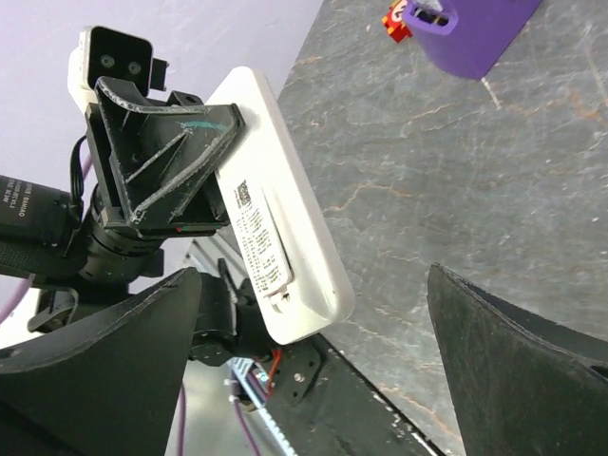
(1) Work out how far point 512,405 is from the camera's viewpoint. Use m.
Solution: 0.084m
(2) How far into the scene is point 150,421, counting from the camera (m)?
Solution: 0.107m
(3) Can you tell how far point 450,130 is from the camera (m)?
Solution: 0.413m
(4) Check if point 186,275 is closer to camera than point 458,46.
Solution: yes
(5) How far away does point 400,178 sit from the point where this was shot (m)?
Solution: 0.445m
(6) What's the depth to point 273,434 (m)?
Solution: 0.473m
(7) In three-dimensional space, how far apart are point 512,405 and point 450,130 (m)?
Solution: 0.372m
